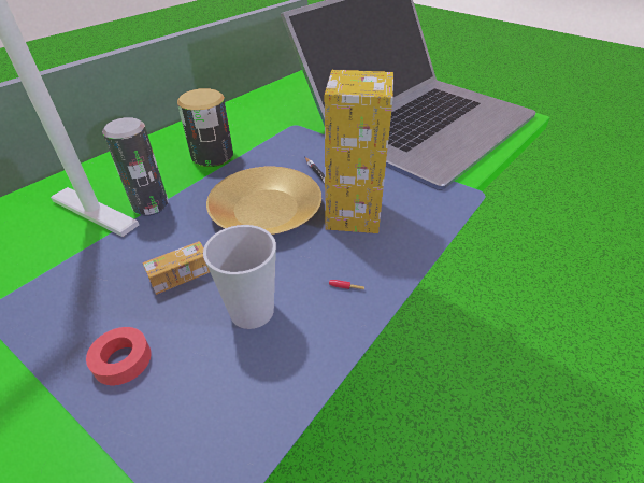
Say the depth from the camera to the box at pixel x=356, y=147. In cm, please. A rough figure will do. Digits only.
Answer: 52
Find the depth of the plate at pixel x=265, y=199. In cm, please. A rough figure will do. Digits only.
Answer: 66
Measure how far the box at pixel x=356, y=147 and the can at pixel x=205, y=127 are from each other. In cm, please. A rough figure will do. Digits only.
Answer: 29
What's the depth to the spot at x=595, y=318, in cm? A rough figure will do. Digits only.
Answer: 159
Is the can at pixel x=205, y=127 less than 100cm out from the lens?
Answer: Yes
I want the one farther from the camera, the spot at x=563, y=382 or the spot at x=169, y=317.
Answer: spot at x=563, y=382
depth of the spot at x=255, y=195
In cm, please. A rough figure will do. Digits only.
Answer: 67
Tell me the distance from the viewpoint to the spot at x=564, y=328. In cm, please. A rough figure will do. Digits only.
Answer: 155
